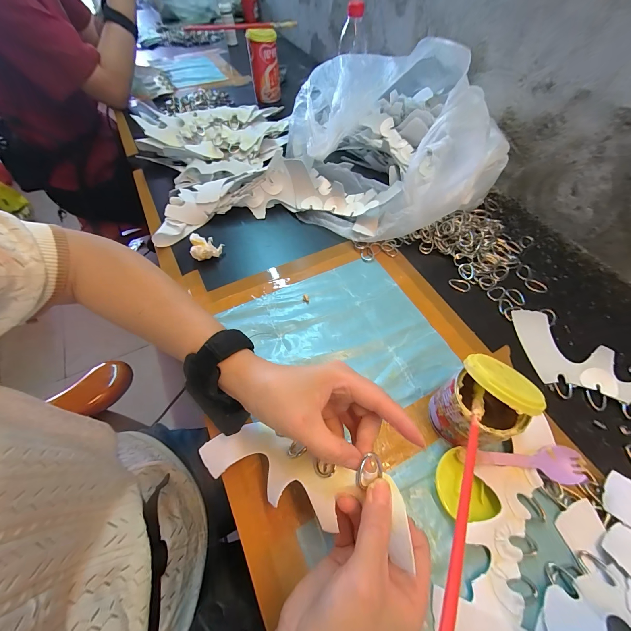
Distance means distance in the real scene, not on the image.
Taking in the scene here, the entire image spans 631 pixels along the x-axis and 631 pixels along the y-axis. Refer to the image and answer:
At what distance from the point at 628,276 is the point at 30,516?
715 mm

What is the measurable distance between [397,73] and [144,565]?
27.31 inches

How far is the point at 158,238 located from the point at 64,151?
553mm

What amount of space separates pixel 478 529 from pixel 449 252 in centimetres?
34.3

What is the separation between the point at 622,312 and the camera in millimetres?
384

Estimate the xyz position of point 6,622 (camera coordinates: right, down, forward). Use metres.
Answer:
(-0.191, 0.189, 0.177)

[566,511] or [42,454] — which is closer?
[42,454]

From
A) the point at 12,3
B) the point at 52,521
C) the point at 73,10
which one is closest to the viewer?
the point at 52,521

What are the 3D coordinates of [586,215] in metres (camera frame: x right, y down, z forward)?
(0.410, -0.151, 0.432)

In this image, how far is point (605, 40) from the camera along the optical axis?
351mm

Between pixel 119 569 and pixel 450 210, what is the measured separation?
57.1 centimetres

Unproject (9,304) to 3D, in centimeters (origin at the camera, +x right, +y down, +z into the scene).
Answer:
(-23.5, -0.9, 22.0)

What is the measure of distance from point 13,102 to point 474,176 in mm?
973

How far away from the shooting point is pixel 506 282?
0.408m

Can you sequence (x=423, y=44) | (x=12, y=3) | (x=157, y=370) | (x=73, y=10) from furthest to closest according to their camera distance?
(x=157, y=370)
(x=73, y=10)
(x=12, y=3)
(x=423, y=44)

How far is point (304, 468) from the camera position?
0.230m

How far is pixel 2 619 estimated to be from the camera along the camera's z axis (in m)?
0.175

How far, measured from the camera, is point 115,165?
0.826 metres

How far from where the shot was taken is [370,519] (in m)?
0.190

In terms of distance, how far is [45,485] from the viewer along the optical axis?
0.717 feet

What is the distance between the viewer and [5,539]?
0.613 feet

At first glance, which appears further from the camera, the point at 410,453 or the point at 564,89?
the point at 564,89
